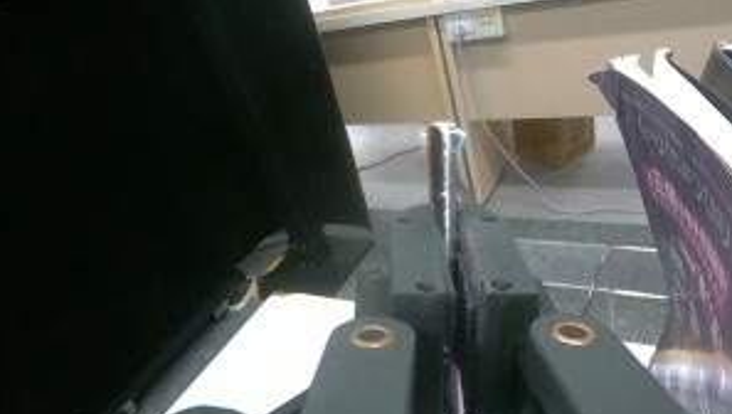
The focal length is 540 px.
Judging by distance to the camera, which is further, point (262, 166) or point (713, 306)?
point (262, 166)

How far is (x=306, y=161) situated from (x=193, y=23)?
0.48 m

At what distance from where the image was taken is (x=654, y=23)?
130.2 cm

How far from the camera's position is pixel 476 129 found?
1.79 metres

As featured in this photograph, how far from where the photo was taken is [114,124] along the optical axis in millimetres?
1331

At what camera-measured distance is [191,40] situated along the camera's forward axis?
4.869ft

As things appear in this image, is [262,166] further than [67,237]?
Yes

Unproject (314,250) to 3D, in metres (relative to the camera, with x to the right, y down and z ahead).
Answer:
(-0.165, 0.141, 1.757)

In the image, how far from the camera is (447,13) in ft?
5.02

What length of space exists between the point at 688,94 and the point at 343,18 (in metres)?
1.58

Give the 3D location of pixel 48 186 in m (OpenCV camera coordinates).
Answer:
(-0.698, -0.046, 1.212)

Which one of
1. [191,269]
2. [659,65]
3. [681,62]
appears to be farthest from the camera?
[191,269]

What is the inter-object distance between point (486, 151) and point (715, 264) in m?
1.70

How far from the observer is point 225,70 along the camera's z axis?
1.49 meters

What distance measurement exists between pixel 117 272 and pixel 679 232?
4.465ft

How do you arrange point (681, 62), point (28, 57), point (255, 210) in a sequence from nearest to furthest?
point (28, 57) → point (681, 62) → point (255, 210)

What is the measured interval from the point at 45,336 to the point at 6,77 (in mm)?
562

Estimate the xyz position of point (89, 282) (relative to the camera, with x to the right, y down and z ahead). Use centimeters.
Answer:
(-65.7, 18.0, 130.9)

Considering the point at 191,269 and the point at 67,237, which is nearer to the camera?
the point at 67,237

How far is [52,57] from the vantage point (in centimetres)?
120.1

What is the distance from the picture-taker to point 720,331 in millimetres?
188

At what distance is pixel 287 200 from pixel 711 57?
1481 mm

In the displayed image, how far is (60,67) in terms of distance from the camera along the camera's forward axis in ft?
3.99
